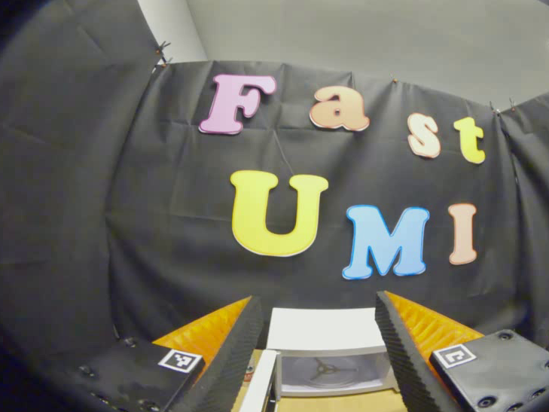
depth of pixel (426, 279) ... 80.2 cm
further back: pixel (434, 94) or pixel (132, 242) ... Pixel (434, 94)
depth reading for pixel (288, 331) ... 53.9 cm
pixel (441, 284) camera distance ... 79.2 cm
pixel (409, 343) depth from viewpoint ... 8.0 cm
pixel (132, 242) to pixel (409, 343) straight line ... 93.5 cm
